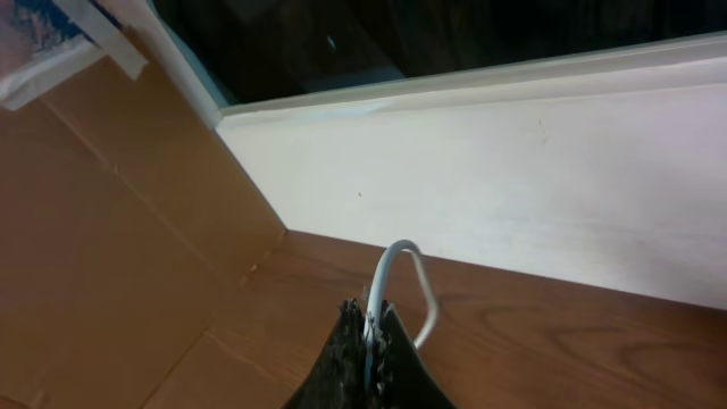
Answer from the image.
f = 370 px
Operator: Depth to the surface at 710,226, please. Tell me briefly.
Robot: I'd estimate 43.2 centimeters.
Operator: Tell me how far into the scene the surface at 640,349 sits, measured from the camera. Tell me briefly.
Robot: Depth: 51.1 centimeters.
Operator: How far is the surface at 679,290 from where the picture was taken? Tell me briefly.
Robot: The camera is 52.1 centimeters from the surface at 679,290.
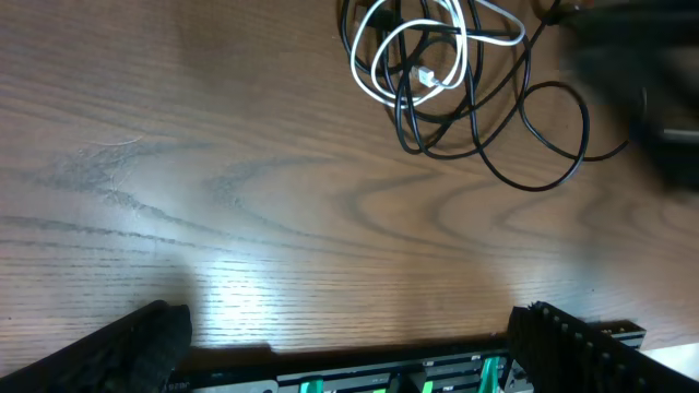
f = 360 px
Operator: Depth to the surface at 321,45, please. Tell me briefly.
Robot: I'd estimate 28.5 centimeters.
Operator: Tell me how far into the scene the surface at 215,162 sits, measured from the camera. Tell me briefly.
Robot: Depth: 27.9 centimeters.
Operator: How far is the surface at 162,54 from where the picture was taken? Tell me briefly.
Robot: The camera is 24.7 centimeters from the surface at 162,54.
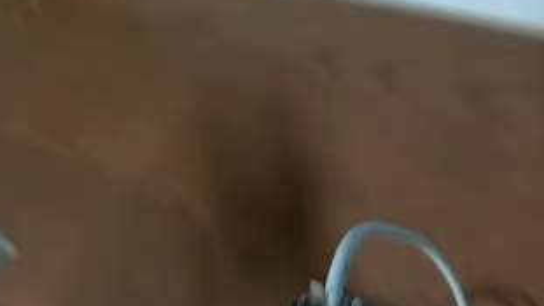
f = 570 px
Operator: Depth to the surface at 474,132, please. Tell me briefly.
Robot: I'd estimate 60.6 centimeters.
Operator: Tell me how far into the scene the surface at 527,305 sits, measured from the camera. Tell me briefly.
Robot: Depth: 50.3 centimeters.
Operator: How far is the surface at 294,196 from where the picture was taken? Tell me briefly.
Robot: The camera is 63.5 centimeters from the surface at 294,196.
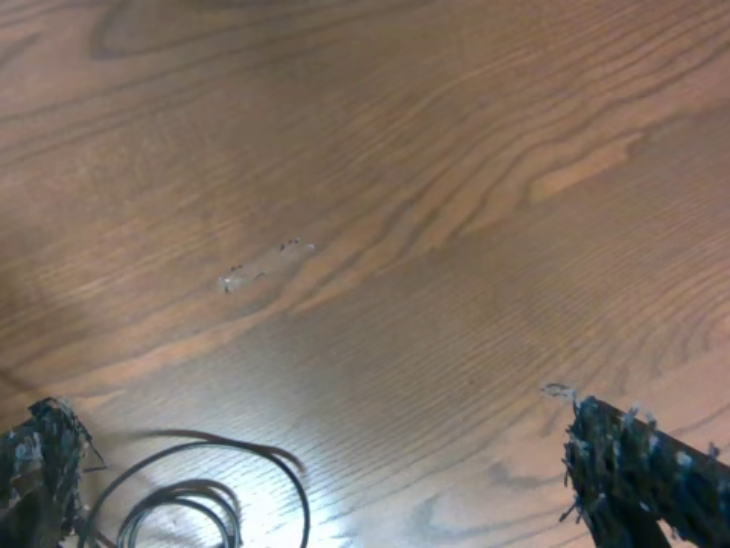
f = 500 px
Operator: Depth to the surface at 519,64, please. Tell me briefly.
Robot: I'd estimate 44.2 centimeters.
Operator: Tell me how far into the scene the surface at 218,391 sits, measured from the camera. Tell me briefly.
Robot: Depth: 37.7 centimeters.
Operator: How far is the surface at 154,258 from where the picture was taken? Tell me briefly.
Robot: The camera is 37.3 centimeters from the surface at 154,258.
